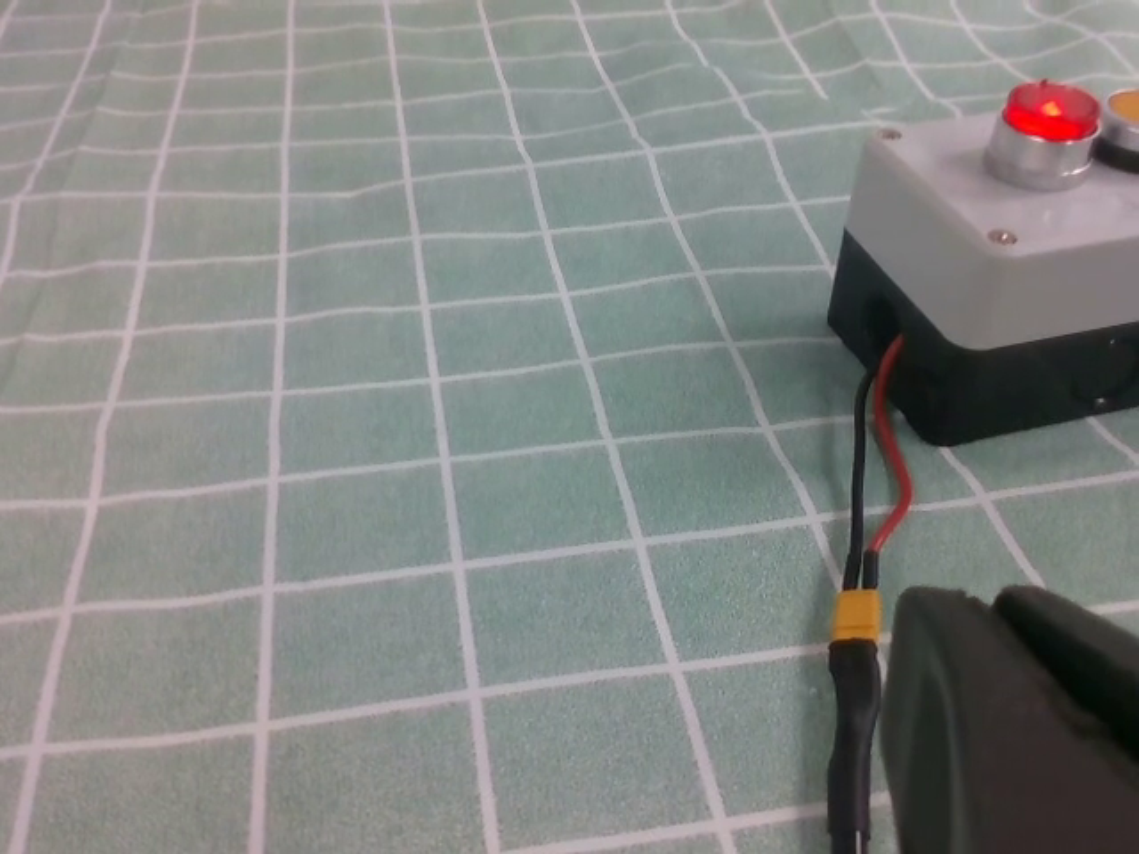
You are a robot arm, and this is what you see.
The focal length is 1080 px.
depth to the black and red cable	24.9 centimeters.
